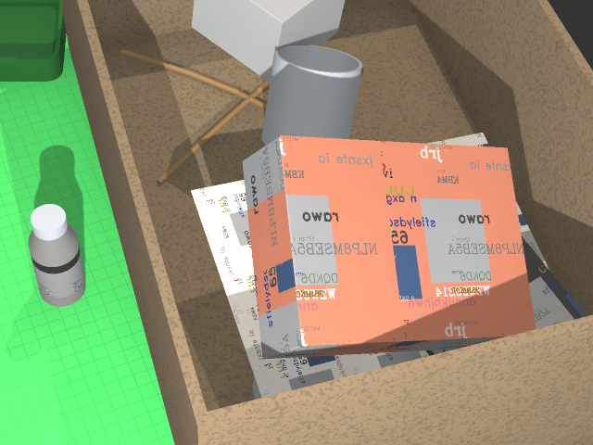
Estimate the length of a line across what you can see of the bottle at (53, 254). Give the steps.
Actual span ≈ 4.2 cm
Edges: (31, 259), (78, 250)
Span in the image = √((78 − 31)² + (259 − 250)²) = 48 px
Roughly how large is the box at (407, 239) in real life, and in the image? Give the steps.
Actual span ≈ 22.1 cm
Edges: (251, 248), (520, 234)
Span in the image = √((520 − 251)² + (248 − 234)²) = 269 px
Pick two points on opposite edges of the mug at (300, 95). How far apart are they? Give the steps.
Actual span ≈ 7.7 cm
Edges: (269, 91), (354, 104)
Span in the image = √((354 − 269)² + (104 − 91)²) = 86 px
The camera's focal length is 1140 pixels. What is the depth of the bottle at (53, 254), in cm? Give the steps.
Depth = focal length × actual span ÷ span in the image = 1140 × 4.2 ÷ 48 = 99.8 cm
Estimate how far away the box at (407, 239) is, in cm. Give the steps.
Depth = focal length × actual span ÷ span in the image = 1140 × 22.1 ÷ 269 = 93.7 cm
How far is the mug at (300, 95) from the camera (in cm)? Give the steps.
Depth = focal length × actual span ÷ span in the image = 1140 × 7.7 ÷ 86 = 102.1 cm
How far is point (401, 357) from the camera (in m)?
0.971
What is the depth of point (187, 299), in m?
1.060
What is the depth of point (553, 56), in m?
1.004
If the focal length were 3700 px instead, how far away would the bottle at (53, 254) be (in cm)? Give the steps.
Depth = focal length × actual span ÷ span in the image = 3700 × 4.2 ÷ 48 = 323.8 cm
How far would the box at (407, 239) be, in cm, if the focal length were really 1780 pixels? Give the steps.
Depth = focal length × actual span ÷ span in the image = 1780 × 22.1 ÷ 269 = 146.2 cm
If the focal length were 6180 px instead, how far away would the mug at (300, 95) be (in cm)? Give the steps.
Depth = focal length × actual span ÷ span in the image = 6180 × 7.7 ÷ 86 = 553.3 cm
